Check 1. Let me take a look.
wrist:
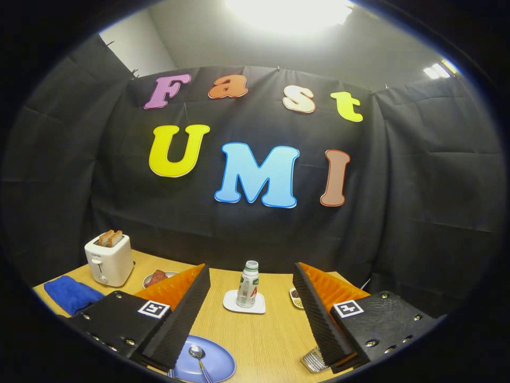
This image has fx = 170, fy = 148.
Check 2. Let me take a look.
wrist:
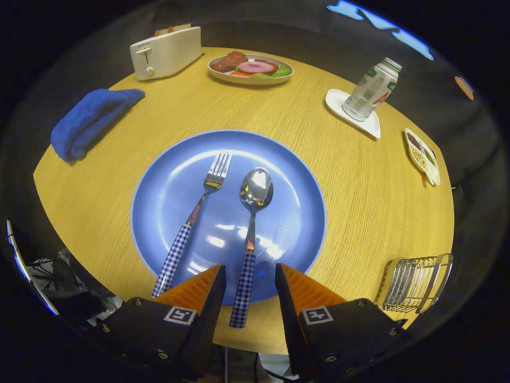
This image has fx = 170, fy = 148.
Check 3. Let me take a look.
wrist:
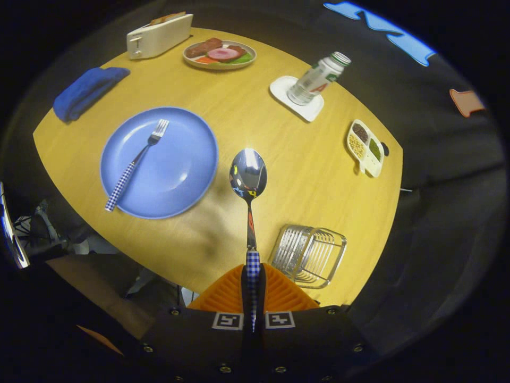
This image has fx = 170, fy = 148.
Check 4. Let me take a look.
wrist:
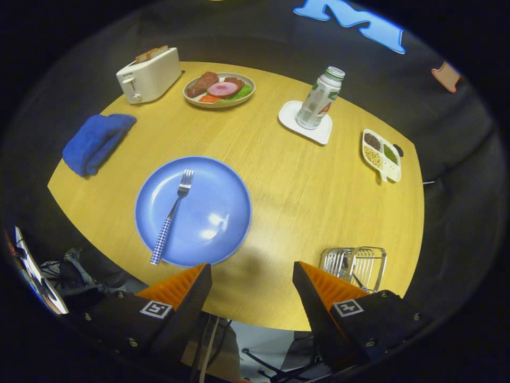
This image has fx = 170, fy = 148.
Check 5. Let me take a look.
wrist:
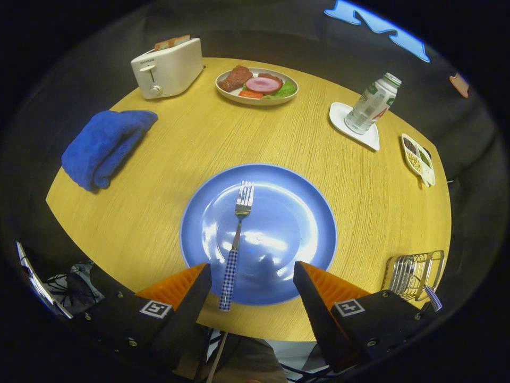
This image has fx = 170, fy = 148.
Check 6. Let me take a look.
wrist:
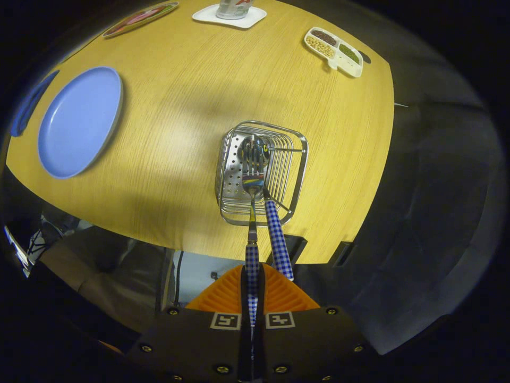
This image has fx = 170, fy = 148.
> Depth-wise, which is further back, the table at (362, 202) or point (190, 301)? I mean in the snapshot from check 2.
The table at (362, 202).
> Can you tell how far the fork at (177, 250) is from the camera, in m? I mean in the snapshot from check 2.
About 0.138 m.
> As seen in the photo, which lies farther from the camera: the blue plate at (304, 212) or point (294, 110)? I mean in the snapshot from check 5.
Point (294, 110).
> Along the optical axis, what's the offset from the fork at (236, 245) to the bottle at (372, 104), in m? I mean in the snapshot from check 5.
About 0.044 m.
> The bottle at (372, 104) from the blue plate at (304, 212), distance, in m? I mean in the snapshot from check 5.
About 0.293 m.
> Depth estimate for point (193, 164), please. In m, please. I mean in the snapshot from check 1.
About 0.742 m.
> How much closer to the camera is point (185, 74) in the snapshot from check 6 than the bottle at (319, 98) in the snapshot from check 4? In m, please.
0.105 m.
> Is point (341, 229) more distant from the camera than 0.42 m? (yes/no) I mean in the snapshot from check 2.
No.
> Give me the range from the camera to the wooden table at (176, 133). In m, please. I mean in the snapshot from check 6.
About 0.216 m.
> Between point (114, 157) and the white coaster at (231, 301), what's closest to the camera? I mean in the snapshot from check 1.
The white coaster at (231, 301).
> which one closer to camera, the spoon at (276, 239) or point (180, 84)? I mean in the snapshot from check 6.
The spoon at (276, 239).
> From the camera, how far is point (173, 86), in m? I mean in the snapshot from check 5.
About 0.319 m.
